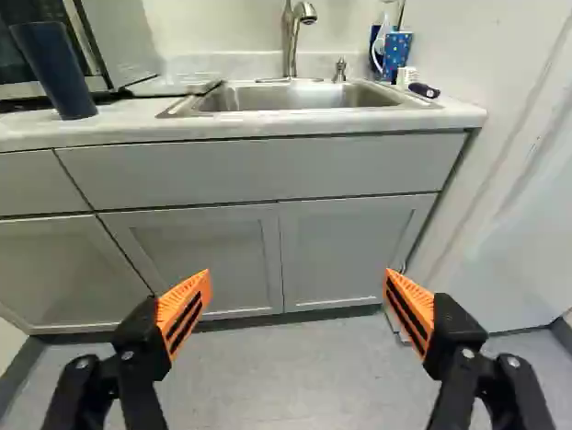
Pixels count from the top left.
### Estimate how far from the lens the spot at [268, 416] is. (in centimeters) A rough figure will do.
Approximately 66cm

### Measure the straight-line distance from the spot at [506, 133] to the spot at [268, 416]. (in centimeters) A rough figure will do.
Approximately 99cm

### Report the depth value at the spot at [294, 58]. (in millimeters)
Approximately 805mm

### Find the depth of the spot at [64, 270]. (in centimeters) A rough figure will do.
Approximately 63cm

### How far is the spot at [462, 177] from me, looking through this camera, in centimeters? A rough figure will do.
Approximately 54cm

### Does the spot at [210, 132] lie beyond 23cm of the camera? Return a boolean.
True

